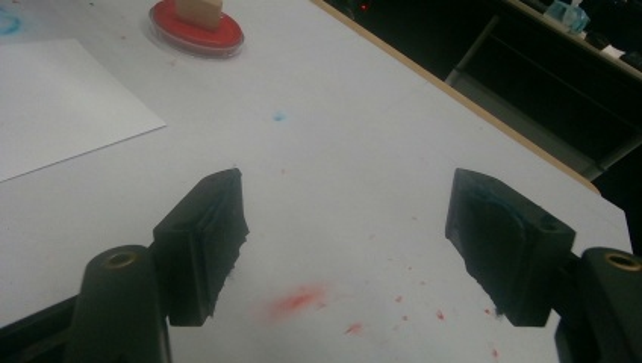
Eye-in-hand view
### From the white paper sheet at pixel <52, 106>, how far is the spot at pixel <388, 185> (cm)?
22.3 centimetres

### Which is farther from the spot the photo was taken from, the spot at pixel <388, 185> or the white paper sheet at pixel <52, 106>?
the spot at pixel <388, 185>

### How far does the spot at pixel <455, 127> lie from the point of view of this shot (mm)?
376 millimetres

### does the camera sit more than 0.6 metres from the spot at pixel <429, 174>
no

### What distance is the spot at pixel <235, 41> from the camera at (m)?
0.293 metres

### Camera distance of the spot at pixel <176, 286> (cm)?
6.8 centimetres

